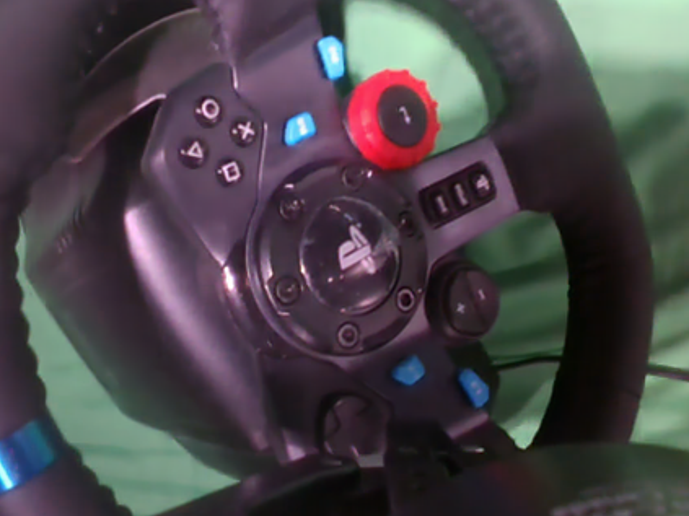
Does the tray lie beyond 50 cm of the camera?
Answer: not visible
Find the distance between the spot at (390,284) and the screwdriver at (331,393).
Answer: no screwdriver in view
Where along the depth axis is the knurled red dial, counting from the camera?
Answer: 26.3 cm
